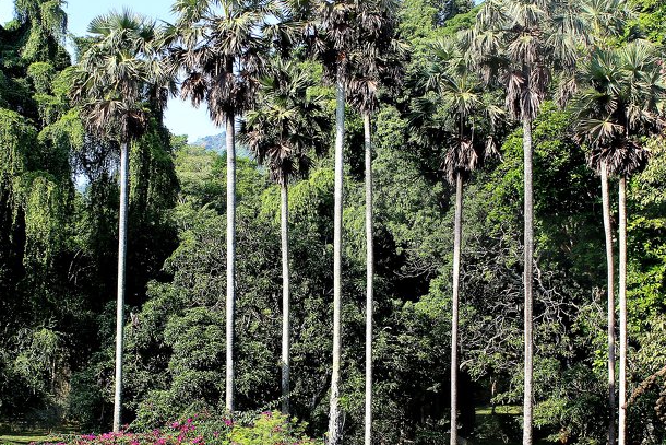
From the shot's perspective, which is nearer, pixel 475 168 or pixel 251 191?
pixel 475 168

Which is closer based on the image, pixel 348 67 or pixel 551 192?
pixel 348 67

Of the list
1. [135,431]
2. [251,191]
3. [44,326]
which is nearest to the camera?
[135,431]

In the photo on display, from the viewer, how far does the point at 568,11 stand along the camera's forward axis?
3396cm

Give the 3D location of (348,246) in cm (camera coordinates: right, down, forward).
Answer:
(52, 81, 3809)

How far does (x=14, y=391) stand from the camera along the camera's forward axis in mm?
35342

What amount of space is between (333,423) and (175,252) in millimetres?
10498

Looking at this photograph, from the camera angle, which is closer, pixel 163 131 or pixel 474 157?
pixel 474 157

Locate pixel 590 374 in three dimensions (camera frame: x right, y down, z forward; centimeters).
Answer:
(785, 464, 3487)

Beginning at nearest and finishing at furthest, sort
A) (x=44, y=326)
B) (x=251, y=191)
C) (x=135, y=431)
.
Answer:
1. (x=135, y=431)
2. (x=44, y=326)
3. (x=251, y=191)

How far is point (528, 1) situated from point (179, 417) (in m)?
14.8

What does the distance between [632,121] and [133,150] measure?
1564 cm

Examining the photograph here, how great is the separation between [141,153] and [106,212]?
2.33 metres

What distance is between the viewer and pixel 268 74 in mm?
34320

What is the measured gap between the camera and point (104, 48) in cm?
3328

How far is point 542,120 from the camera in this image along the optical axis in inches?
1466

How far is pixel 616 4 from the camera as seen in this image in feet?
126

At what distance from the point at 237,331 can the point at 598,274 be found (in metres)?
11.9

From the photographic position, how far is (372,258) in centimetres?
3435

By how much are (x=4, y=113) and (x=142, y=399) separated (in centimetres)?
988

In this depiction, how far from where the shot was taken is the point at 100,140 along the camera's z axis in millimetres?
37338

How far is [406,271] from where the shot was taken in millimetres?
38955

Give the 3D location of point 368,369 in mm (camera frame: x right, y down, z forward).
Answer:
(1001, 4140, 32135)
